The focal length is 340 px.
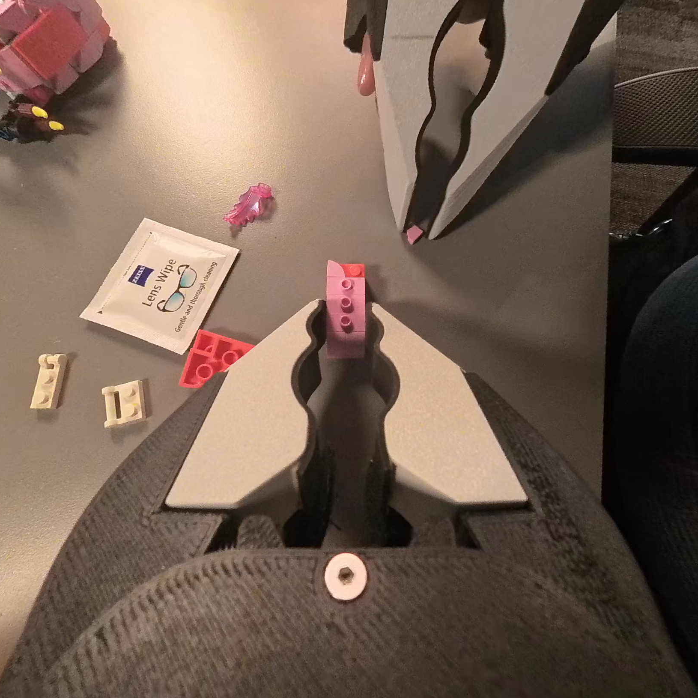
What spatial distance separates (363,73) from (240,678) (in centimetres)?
20.3

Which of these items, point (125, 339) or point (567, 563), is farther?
point (125, 339)

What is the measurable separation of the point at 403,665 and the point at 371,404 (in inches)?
4.06

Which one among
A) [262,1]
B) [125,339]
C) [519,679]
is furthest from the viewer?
[262,1]

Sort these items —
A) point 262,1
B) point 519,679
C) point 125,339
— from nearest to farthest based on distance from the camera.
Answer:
point 519,679
point 125,339
point 262,1

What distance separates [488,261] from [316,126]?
0.382 feet

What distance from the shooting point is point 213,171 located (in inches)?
6.86

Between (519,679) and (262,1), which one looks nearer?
(519,679)

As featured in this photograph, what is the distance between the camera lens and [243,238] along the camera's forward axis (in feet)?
0.540

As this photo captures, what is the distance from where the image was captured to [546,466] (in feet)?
0.234

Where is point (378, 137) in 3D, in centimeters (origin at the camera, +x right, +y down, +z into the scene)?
(1.6, -11.3, 18.1)

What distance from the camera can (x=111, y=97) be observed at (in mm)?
186

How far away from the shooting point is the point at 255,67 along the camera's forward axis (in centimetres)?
19.3

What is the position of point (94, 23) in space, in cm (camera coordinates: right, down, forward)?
(-13.6, -17.5, 18.1)

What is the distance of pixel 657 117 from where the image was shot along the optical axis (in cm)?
27.1

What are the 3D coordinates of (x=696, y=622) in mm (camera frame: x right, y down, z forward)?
(166, 130, 167)

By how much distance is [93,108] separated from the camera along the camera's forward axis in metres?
0.184

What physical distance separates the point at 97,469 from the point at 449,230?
18.3 cm

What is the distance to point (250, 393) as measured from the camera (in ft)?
0.291

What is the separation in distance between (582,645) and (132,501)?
0.073 metres

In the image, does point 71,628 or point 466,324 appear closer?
point 71,628

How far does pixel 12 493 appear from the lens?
0.135 m

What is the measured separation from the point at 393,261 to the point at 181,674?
150 millimetres
